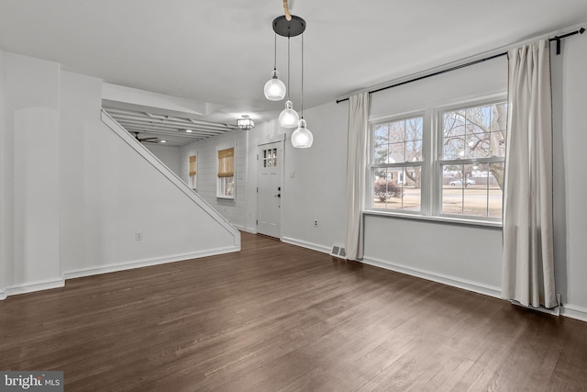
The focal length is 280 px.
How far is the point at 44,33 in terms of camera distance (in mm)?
2768

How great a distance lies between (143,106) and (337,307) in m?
4.39

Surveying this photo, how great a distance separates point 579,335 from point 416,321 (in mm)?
1257

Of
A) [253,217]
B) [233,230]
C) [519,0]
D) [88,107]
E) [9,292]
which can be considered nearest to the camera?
[519,0]

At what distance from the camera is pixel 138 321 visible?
2529mm

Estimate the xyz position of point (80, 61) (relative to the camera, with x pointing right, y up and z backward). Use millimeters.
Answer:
(-2542, 1596, -3396)

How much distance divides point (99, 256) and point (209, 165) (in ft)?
17.1

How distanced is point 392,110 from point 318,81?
115cm

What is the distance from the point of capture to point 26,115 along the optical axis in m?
3.21

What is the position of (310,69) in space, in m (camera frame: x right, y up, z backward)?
(0.21, 1.60, -3.60)

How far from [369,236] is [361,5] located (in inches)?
123

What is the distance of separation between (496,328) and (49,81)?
5.32 metres

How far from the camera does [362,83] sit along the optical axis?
4.15 m

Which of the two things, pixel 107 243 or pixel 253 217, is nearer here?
pixel 107 243

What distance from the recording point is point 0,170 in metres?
3.08

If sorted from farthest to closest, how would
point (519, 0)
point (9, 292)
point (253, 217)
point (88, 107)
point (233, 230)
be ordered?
point (253, 217) > point (233, 230) > point (88, 107) > point (9, 292) > point (519, 0)

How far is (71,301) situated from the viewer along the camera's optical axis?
9.71 feet

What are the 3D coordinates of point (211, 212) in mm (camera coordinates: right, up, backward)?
(-1438, -289, -4992)

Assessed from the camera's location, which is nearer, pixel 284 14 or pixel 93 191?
pixel 284 14

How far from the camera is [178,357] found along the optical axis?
2.00 metres

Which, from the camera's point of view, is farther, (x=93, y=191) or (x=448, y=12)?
(x=93, y=191)

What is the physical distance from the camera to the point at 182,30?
108 inches

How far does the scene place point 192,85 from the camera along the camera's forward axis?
169 inches
